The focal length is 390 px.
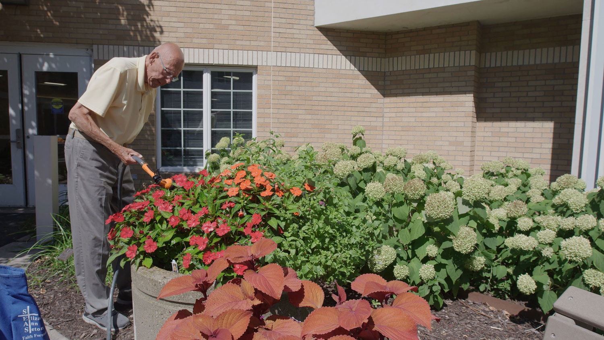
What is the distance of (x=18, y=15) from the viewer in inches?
258

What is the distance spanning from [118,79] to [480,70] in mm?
6356

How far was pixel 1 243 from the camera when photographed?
4820 millimetres

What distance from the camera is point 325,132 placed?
7.37m

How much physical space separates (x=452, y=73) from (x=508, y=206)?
4.61 meters

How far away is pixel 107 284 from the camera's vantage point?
321cm

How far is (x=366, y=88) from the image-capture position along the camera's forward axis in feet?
24.5

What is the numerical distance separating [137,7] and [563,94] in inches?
290

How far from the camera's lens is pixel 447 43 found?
695 cm

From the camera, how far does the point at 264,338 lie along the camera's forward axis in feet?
3.88

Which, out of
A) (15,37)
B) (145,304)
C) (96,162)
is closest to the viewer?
(145,304)

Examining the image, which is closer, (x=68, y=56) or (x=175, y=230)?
(x=175, y=230)

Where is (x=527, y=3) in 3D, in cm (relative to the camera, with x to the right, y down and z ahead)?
(344, -253, 591)

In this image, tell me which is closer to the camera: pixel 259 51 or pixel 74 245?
pixel 74 245

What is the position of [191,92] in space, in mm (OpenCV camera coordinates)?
(-2041, -1424, 7156)

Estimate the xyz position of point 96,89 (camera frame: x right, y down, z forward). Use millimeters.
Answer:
(-1353, -532, 2555)

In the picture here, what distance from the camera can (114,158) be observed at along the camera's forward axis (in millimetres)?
2795

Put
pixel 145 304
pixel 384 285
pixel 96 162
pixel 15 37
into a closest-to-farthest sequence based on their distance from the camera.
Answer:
1. pixel 384 285
2. pixel 145 304
3. pixel 96 162
4. pixel 15 37

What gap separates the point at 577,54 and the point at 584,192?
4.58 meters

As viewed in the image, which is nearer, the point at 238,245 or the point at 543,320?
the point at 238,245

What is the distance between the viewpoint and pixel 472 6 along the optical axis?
6.05m

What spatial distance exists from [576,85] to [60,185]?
29.7 feet

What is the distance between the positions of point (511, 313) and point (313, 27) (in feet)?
19.1
